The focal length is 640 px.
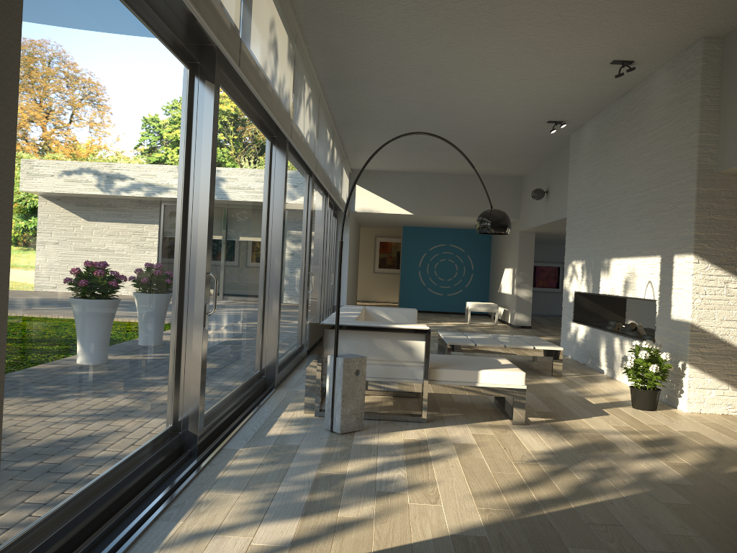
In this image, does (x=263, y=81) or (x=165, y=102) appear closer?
(x=165, y=102)

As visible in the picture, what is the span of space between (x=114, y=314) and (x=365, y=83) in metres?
4.95

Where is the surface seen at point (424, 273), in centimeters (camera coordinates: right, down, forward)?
(145, 15, 1636)

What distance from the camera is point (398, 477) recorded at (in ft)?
10.5

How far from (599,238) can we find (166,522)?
245 inches

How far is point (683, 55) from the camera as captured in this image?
5505 millimetres

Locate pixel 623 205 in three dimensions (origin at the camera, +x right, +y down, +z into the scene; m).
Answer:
(2.70, -0.66, 6.75)

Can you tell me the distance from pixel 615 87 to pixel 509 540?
5.47m

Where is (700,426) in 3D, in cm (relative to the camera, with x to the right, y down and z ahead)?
(244, 116, 468)

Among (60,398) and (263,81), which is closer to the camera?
(60,398)

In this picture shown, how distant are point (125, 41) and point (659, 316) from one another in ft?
16.3

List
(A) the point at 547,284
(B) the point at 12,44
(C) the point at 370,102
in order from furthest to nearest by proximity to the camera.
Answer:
(A) the point at 547,284, (C) the point at 370,102, (B) the point at 12,44

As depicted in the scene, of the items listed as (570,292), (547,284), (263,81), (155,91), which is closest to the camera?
(155,91)

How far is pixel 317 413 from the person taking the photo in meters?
4.40

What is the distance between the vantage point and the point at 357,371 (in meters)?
4.09

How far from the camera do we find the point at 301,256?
22.4 ft

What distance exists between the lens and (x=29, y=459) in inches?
79.9

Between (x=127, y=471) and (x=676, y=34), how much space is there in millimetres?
5083

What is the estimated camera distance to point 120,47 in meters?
2.56

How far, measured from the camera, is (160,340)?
318 cm

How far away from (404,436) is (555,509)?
4.24 feet

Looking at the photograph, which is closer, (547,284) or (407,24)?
(407,24)

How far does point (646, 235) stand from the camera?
6109 millimetres
